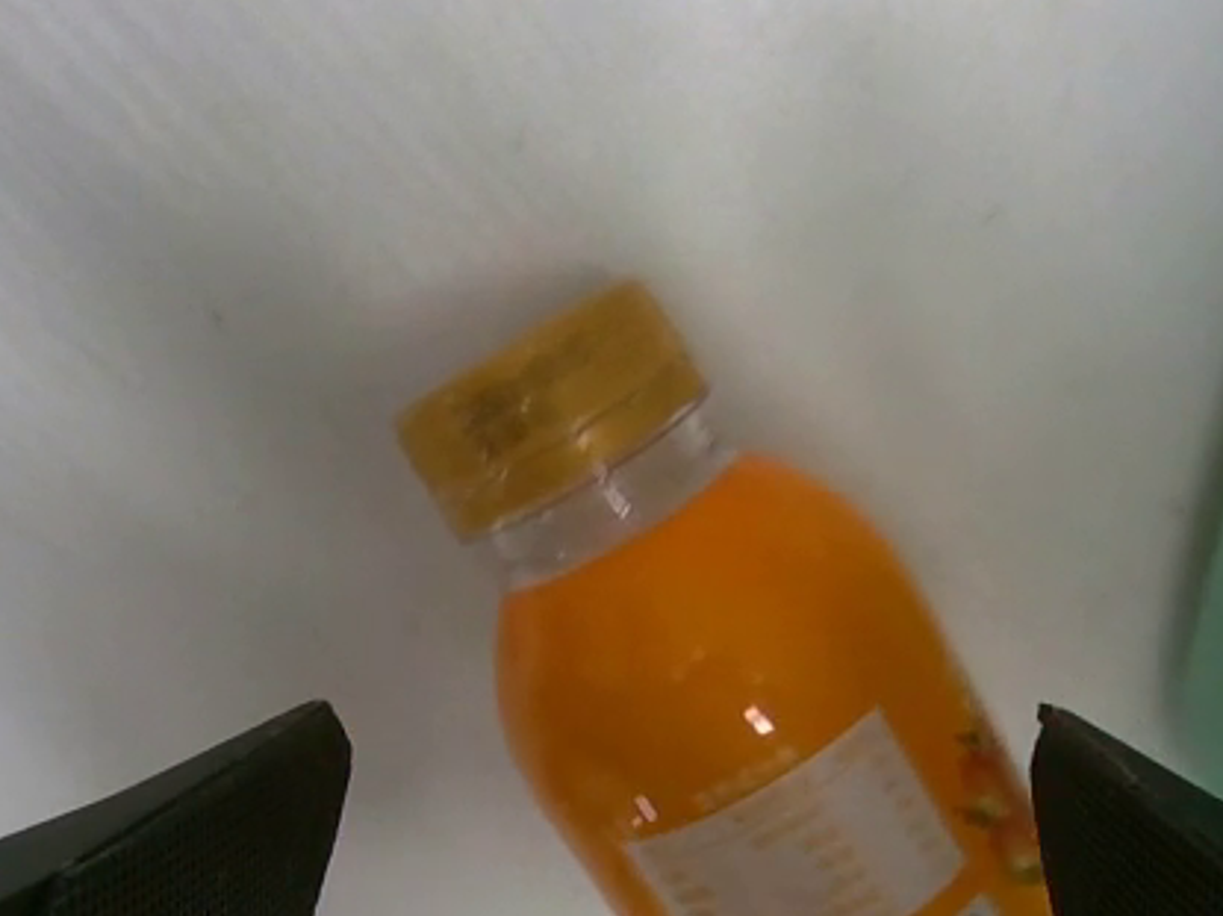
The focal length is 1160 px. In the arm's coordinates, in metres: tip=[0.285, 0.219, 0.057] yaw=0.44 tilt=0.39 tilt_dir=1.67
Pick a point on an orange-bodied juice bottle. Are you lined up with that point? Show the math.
Orange-bodied juice bottle: pixel (750, 823)
Going straight down, the gripper lands at: (685, 732)
Error right in the image ~ 0.006 m
Error up in the image ~ -0.003 m
Image right, in the arm's axes = (cos(yaw), sin(yaw)) = (cos(0.44), sin(0.44)) = (0.905, 0.426)
Image up, in the arm's axes = (-sin(yaw), cos(yaw)) = (-0.426, 0.905)
Move = error right * image right + error up * image up = 0.006 * (0.905, 0.426) + (-0.003) * (-0.426, 0.905) = (0.007, 0.000) m
New position = tip + move = (0.285, 0.219) + (0.007, 0.000) = (0.292, 0.219) m
Length of the move = sqrt(0.007**2 + 0.000**2) = 0.007 m
Lined up (within 0.02 m)? 0.007 < 0.02, so yes
